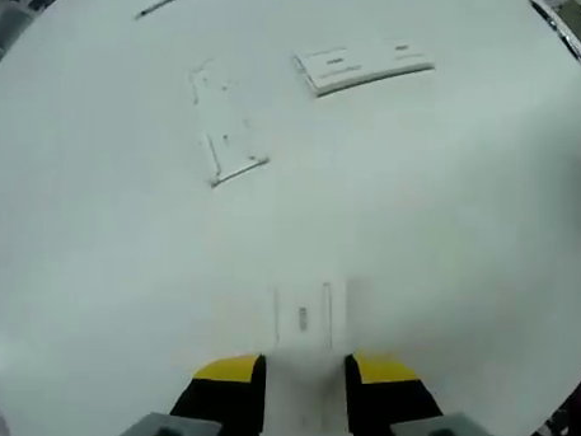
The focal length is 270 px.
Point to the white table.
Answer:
(458, 239)

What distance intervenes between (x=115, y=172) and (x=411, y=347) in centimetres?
26.6

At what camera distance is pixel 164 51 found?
0.736 ft

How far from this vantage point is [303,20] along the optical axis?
206 millimetres

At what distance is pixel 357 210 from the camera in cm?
16.5

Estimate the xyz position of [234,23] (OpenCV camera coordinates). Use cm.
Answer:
(-5.9, -20.2, 21.8)

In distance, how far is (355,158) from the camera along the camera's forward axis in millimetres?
173

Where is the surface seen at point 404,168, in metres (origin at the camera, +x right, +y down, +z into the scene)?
(0.077, -0.035, 0.168)

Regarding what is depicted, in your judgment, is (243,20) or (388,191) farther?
(243,20)

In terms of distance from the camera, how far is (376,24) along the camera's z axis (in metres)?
0.197

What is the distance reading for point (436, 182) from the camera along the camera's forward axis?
164mm

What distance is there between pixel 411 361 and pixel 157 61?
349 mm

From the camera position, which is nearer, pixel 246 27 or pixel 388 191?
pixel 388 191

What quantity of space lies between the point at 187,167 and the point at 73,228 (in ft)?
0.446

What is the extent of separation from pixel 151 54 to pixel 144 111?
8.8 cm

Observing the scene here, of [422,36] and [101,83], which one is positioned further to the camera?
[101,83]

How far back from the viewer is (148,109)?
208 mm

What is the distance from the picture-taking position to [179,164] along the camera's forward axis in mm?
186
